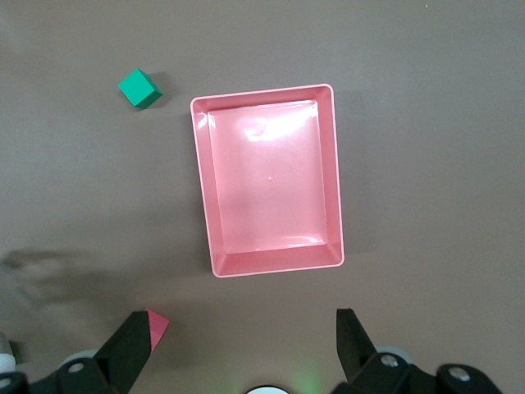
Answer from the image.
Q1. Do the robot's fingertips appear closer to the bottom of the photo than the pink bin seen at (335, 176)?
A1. yes

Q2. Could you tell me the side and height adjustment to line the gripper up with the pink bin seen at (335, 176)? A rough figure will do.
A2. 14 cm to the right / 5 cm up

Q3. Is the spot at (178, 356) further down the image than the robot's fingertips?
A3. yes

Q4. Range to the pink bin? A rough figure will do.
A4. approximately 57 cm

